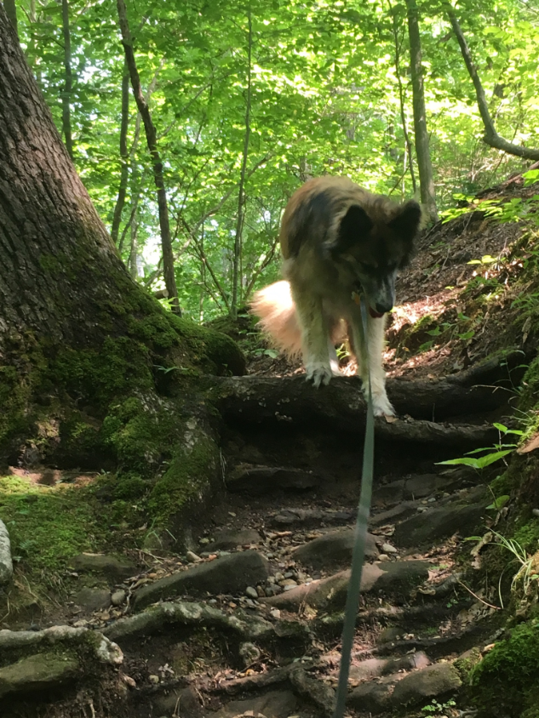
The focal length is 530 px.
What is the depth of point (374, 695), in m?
1.850
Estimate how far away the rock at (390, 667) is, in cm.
199.8
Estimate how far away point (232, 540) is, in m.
3.188
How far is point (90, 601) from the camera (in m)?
2.516
